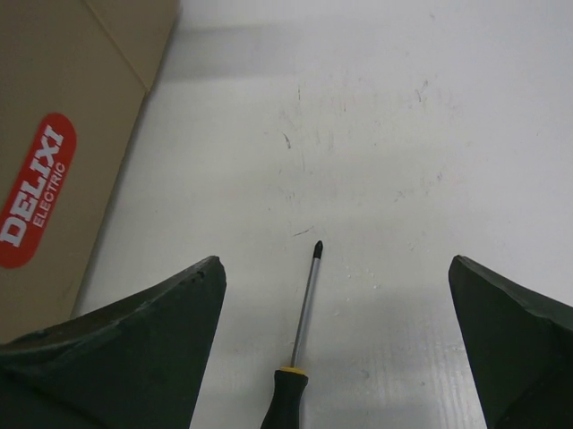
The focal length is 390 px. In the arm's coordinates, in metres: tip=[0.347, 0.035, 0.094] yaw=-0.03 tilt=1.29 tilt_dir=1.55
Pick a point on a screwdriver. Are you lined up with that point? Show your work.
Screwdriver: pixel (284, 411)
Where the gripper would land if it went straight down: (344, 305)
Gap right in the image ≈ -0.030 m
Gap up in the image ≈ -0.055 m
Image right, in the arm's axes = (cos(yaw), sin(yaw)) = (cos(-0.03), sin(-0.03)) = (1.000, -0.030)
Image up, in the arm's axes = (-sin(yaw), cos(yaw)) = (0.030, 1.000)
Move = gap right × image right + gap up × image up = -0.030 × (1.000, -0.030) + (-0.055) × (0.030, 1.000) = (-0.032, -0.054) m
New position = tip + move = (0.347, 0.035) + (-0.032, -0.054) = (0.315, -0.019) m
Length of the move = √((-0.032)² + (-0.054)²) = 0.063 m
Lined up (within 0.02 m)? 0.063 ≥ 0.02, so no
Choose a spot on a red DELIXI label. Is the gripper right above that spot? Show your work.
Red DELIXI label: pixel (31, 201)
Where the gripper would land if it went straight down: (344, 305)
Gap right in the image ≈ -0.143 m
Gap up in the image ≈ 0.034 m
Image right, in the arm's axes = (cos(yaw), sin(yaw)) = (cos(-0.03), sin(-0.03)) = (1.000, -0.030)
Image up, in the arm's axes = (-sin(yaw), cos(yaw)) = (0.030, 1.000)
Move = gap right × image right + gap up × image up = -0.143 × (1.000, -0.030) + 0.034 × (0.030, 1.000) = (-0.142, 0.038) m
New position = tip + move = (0.347, 0.035) + (-0.142, 0.038) = (0.205, 0.073) m
Length of the move = √((-0.142)² + 0.038²) = 0.147 m
Lined up (within 0.02 m)? 0.147 ≥ 0.02, so no
